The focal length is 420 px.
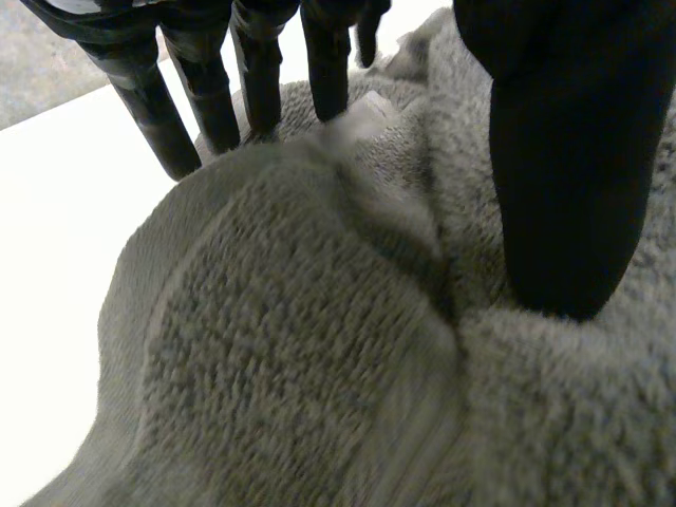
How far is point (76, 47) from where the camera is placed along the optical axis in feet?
1.77

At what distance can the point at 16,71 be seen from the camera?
0.50m

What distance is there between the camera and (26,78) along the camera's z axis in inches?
20.21

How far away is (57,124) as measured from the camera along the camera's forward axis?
1.586ft

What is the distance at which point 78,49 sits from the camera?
54.2cm

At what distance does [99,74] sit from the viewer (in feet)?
1.86
